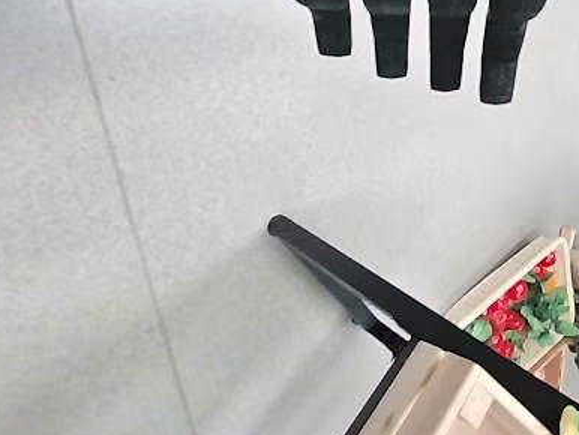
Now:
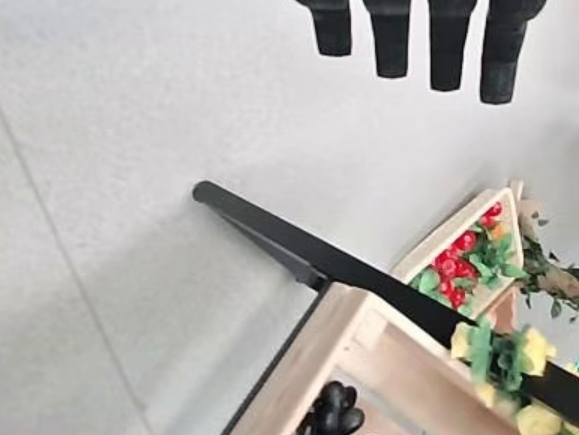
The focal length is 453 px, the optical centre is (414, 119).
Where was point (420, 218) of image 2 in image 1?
[473, 262]
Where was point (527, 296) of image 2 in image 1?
[576, 354]
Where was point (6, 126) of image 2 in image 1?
[113, 156]
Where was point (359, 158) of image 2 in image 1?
[420, 198]
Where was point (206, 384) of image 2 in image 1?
[260, 424]
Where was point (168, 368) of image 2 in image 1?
[228, 405]
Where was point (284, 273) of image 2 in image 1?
[342, 313]
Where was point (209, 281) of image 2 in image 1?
[273, 317]
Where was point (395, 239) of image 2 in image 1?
[447, 284]
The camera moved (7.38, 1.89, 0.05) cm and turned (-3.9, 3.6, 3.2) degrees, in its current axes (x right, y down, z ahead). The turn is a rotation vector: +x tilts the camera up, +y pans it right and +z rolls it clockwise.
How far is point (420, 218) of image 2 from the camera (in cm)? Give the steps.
Same point in image 1: (473, 262)
Lens distortion: small
Without the rotation = (473, 262) rotated by (3.9, -3.6, -3.2) degrees = (450, 225)
Disparity in x = 450 - 420 = 30 px
Pixels from centre = 450 - 414 = 36 px
Depth = (focal length × move right - pixels from centre × move ahead) / disparity = (453 × 7.38 - 36 × 0.05) / 30 = (3343.14 - 1.8) / 30 = 3341.34 / 30 = 111.4 cm
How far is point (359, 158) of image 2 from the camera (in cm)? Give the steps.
Same point in image 1: (420, 198)
Lens distortion: small
Without the rotation = (420, 198) rotated by (3.9, -3.6, -3.2) degrees = (395, 167)
Disparity in x = 395 - 359 = 36 px
Pixels from centre = 395 - 414 = -19 px
Depth = (focal length × move right - pixels from centre × move ahead) / disparity = (453 × 7.38 - (-19) × 0.05) / 36 = (3343.14 - (-0.95)) / 36 = 3344.09 / 36 = 92.9 cm
